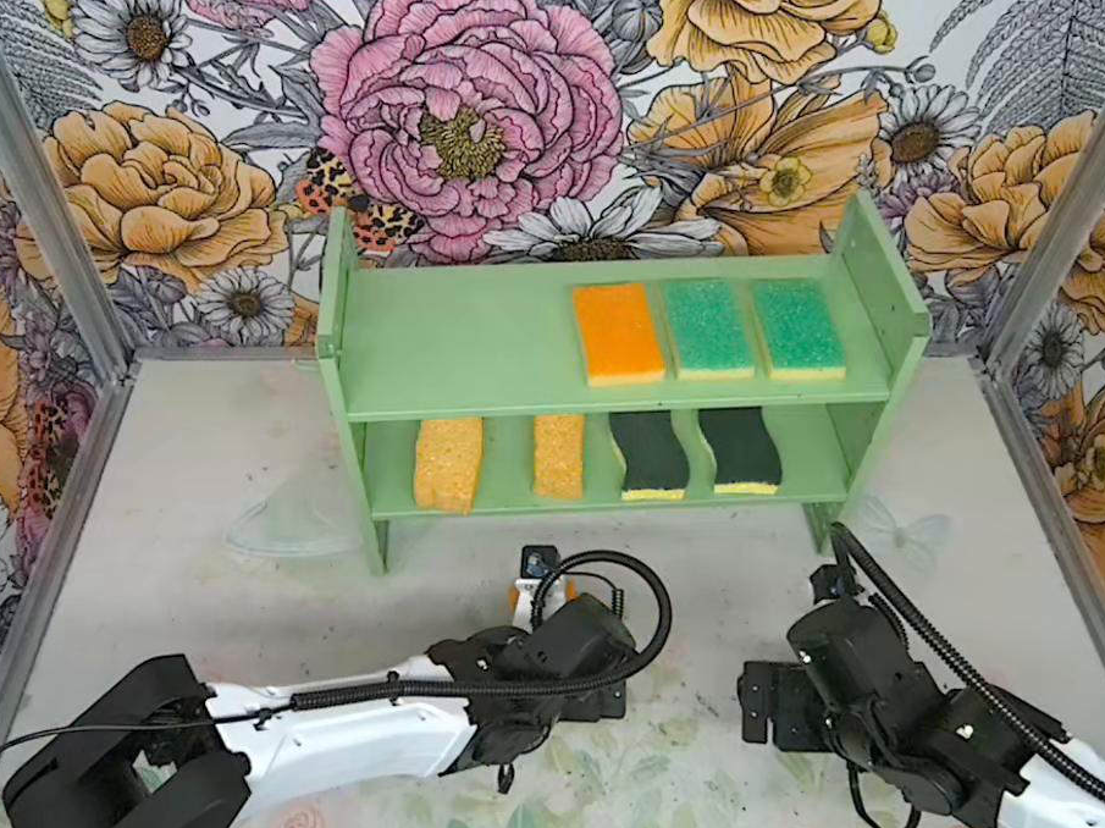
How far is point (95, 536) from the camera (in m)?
1.059
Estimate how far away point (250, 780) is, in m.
0.468
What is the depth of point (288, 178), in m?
1.086
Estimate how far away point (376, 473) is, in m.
0.950
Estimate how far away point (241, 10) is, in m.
0.940
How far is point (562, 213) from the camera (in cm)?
112.6
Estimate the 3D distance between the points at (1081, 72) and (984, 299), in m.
0.321
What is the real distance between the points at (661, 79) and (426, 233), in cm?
33.4
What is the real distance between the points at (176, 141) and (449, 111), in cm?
31.2
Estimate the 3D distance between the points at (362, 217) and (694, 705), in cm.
67.8
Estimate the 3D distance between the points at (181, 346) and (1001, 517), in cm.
108.2
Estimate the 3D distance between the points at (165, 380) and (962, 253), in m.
1.050
